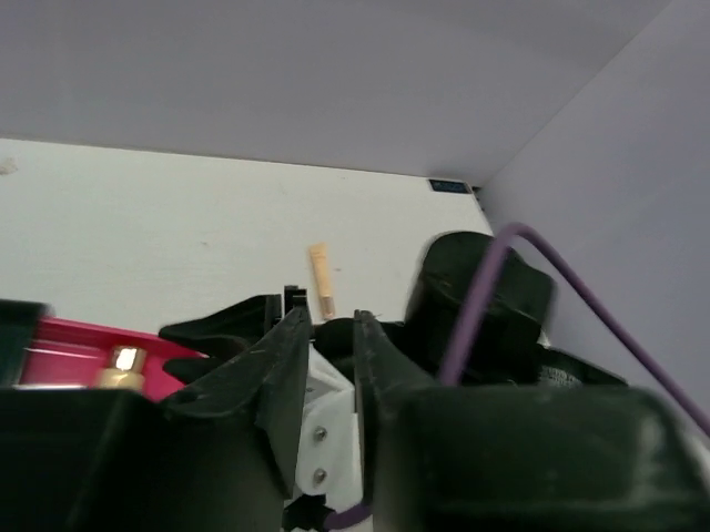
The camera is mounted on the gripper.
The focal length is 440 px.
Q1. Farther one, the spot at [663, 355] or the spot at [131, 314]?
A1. The spot at [663, 355]

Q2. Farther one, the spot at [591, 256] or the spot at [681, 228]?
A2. The spot at [591, 256]

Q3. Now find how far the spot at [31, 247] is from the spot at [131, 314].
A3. 14.1 cm

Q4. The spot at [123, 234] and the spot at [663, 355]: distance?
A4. 83.6 cm

